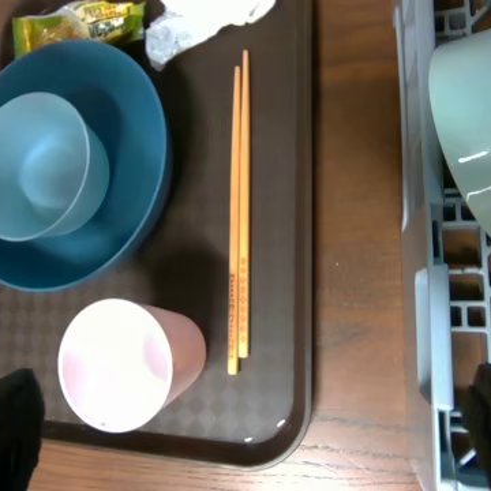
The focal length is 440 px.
from the fingertips, is the brown tray near (233, 423) under 5 inches away
No.
hmm, the tissue near (191, 21)... left of my hand or right? Tell me briefly.
It's left for the tissue near (191, 21).
Along the approach axis, how far is the tissue near (191, 21) ahead of the jaws? Roughly is fine. Tell me briefly.
13 inches or so.
